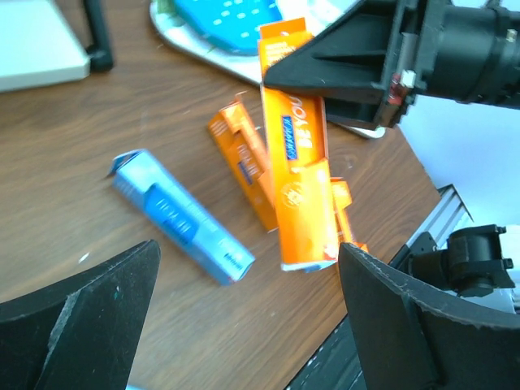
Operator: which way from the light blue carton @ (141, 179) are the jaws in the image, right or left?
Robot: right
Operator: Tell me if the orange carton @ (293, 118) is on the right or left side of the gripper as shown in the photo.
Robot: right
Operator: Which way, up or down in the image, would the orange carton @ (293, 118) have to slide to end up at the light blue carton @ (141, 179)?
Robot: down
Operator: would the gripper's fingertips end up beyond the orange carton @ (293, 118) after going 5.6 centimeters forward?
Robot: no
